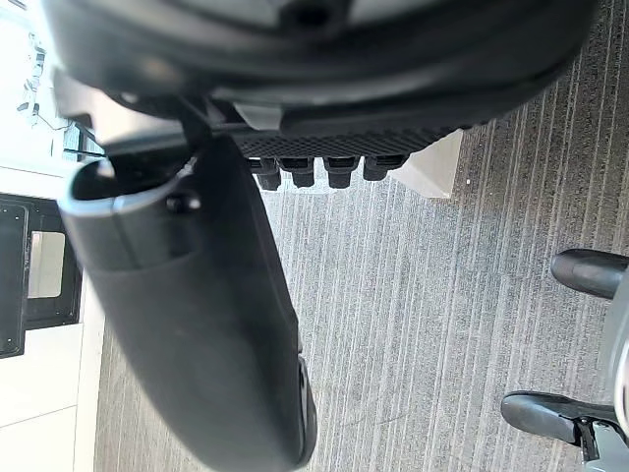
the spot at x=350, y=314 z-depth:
0.744 metres
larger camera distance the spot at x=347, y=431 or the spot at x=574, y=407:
the spot at x=347, y=431
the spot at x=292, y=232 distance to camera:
0.867 metres
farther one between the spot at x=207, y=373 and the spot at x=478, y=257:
the spot at x=478, y=257
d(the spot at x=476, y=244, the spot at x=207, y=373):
0.619 metres
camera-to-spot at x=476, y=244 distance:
0.581 metres
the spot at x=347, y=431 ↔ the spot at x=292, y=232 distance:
0.533 metres
